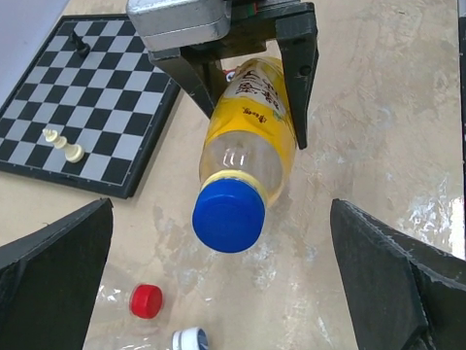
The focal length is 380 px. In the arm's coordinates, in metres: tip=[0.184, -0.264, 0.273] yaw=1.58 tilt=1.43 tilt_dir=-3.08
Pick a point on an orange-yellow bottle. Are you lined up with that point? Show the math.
Orange-yellow bottle: pixel (249, 152)
Where the gripper would land if lowered straight down: (230, 221)
Error right in the picture ≈ 0.004 m
Error up in the picture ≈ 0.042 m
Picture right, in the arm's axes = (cos(yaw), sin(yaw)) = (cos(1.58), sin(1.58)) = (-0.009, 1.000)
Picture up, in the arm's axes = (-sin(yaw), cos(yaw)) = (-1.000, -0.009)
Move = error right × picture right + error up × picture up = 0.004 × (-0.009, 1.000) + 0.042 × (-1.000, -0.009) = (-0.042, 0.004) m
Goal = tip + move = (0.184, -0.264) + (-0.042, 0.004) = (0.142, -0.260) m
Distance to move = √((-0.042)² + 0.004²) = 0.042 m
Lined up (within 0.02 m)? 0.042 ≥ 0.02, so no
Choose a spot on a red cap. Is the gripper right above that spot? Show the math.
Red cap: pixel (148, 297)
Where the gripper would land if lowered straight down: (230, 221)
Error right in the picture ≈ -0.156 m
Error up in the picture ≈ 0.018 m (as if seen from straight overhead; perspective puts the point's pixel below the landing spot)
Picture right, in the arm's axes = (cos(yaw), sin(yaw)) = (cos(1.58), sin(1.58)) = (-0.009, 1.000)
Picture up, in the arm's axes = (-sin(yaw), cos(yaw)) = (-1.000, -0.009)
Move = error right × picture right + error up × picture up = -0.156 × (-0.009, 1.000) + 0.018 × (-1.000, -0.009) = (-0.017, -0.156) m
Goal = tip + move = (0.184, -0.264) + (-0.017, -0.156) = (0.167, -0.420) m
Distance to move = √((-0.017)² + (-0.156)²) = 0.157 m
Lined up (within 0.02 m)? 0.157 ≥ 0.02, so no
